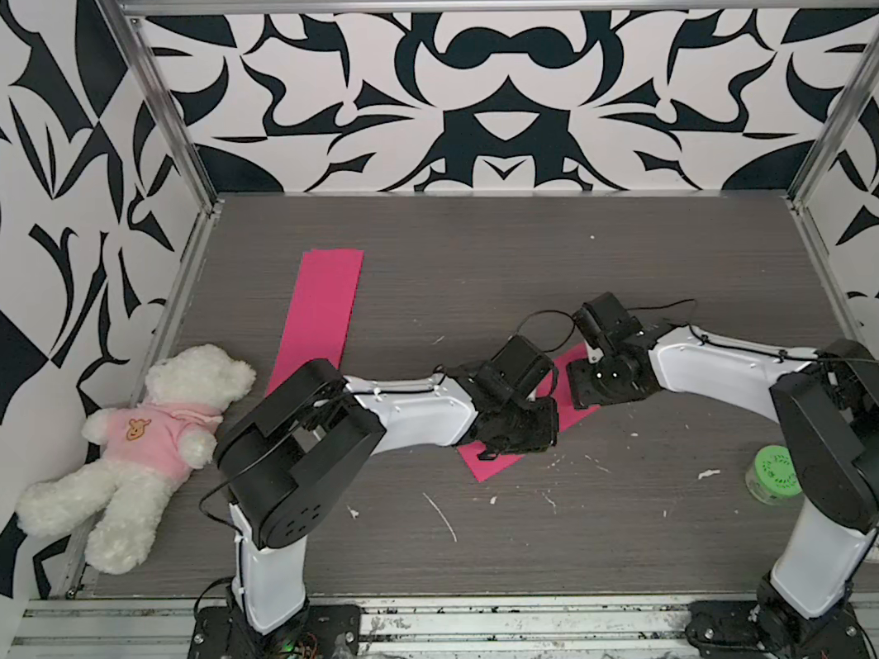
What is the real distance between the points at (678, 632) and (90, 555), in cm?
70.9
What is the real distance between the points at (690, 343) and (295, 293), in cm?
68.6
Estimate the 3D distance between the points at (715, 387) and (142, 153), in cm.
95.7
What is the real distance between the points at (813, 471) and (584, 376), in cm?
38.5
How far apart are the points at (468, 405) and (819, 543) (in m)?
0.352
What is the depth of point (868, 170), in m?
1.069
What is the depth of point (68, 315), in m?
0.870
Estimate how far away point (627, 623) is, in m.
0.771
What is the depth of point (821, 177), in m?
1.205
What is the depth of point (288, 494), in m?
0.478
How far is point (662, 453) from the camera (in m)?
0.905
